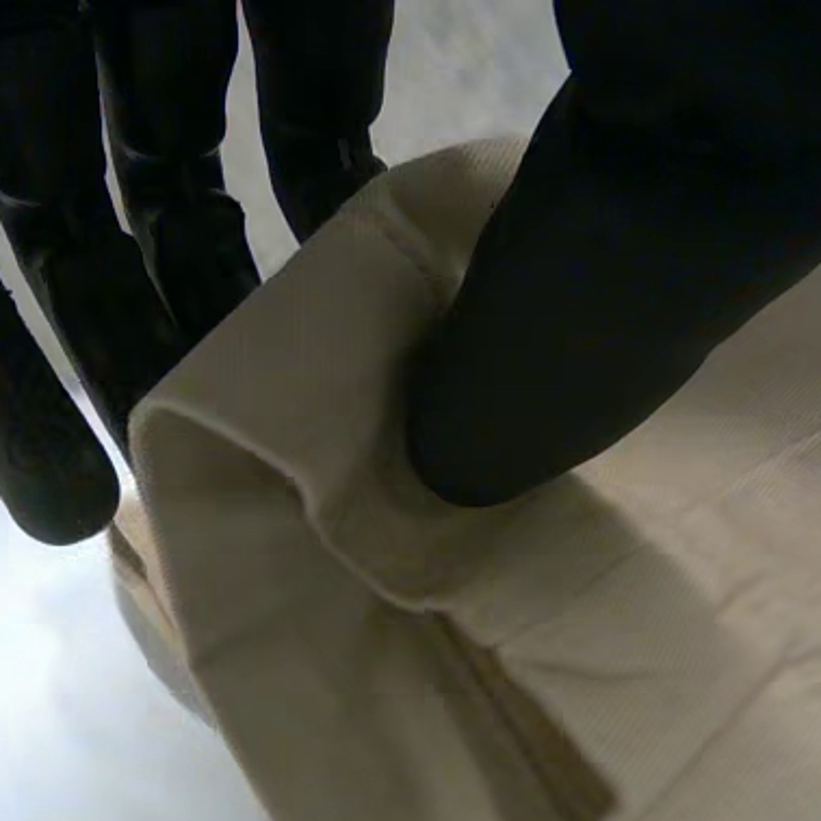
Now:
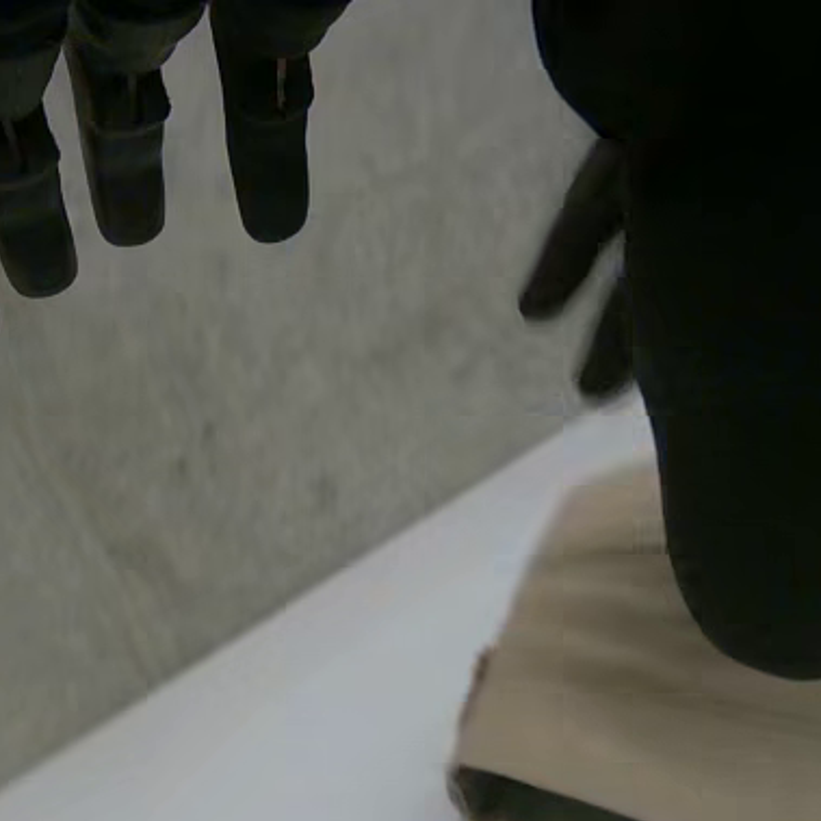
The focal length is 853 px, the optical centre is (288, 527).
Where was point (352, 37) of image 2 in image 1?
out of view
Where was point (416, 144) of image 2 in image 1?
out of view
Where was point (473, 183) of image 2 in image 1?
out of view
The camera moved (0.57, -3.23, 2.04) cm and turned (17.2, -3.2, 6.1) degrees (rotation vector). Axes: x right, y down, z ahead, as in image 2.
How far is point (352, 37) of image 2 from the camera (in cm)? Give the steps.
Match in image 1: out of view, so can't triangulate
Estimated depth ≈ 79.6 cm
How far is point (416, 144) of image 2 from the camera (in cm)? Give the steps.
Match in image 1: out of view, so can't triangulate
Estimated depth ≈ 82.9 cm
